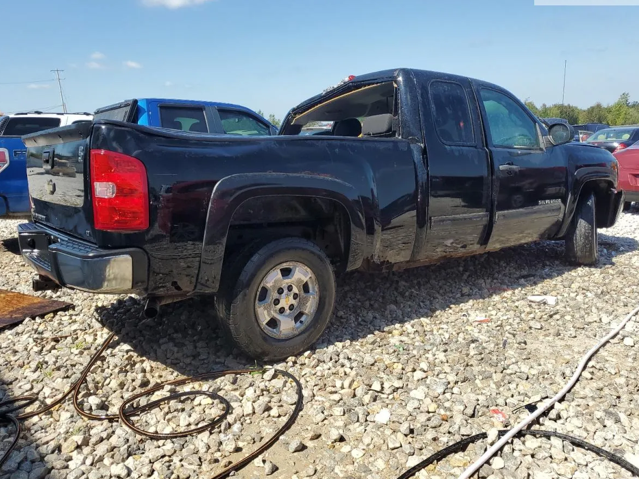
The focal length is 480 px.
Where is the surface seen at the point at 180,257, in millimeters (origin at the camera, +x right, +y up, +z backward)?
(-809, -107, -2758)

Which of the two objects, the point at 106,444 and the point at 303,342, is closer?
the point at 106,444

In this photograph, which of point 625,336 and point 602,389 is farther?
point 625,336

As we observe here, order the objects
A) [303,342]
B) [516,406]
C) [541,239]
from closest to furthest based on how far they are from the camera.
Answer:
[516,406], [303,342], [541,239]

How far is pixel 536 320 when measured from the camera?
4005mm

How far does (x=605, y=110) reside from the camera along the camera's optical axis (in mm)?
66874

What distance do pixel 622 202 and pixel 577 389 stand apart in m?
4.04

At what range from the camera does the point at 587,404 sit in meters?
2.75

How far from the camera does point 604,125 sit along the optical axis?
2548 cm

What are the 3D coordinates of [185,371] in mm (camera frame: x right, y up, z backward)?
(-890, -882, -3162)

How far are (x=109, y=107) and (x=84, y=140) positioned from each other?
4812 millimetres

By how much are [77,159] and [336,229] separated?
177 centimetres

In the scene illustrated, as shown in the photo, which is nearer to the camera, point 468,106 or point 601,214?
point 468,106

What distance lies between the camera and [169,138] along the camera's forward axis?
266 cm

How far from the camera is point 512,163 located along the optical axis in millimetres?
4442

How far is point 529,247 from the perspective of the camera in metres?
6.61

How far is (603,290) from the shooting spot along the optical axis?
474 centimetres

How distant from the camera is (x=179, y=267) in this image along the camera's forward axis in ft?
9.10

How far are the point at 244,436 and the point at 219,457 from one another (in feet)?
0.63

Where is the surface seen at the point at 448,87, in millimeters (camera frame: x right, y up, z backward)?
(1136, 1343, -4198)

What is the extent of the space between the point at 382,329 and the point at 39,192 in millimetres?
2780

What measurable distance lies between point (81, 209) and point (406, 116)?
2.49 meters

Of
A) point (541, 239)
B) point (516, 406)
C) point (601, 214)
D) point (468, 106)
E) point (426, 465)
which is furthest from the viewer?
point (601, 214)
